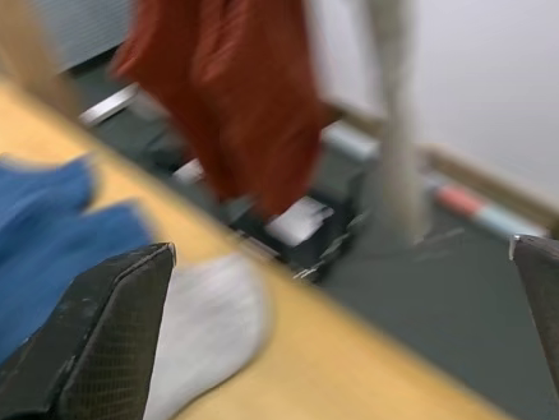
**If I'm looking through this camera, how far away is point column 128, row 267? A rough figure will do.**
8 cm

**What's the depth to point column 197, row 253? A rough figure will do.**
32 cm

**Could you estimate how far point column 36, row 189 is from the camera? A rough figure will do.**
37 cm

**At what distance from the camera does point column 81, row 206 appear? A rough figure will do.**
35 cm

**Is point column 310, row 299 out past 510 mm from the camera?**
No

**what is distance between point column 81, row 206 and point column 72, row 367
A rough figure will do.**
31 cm

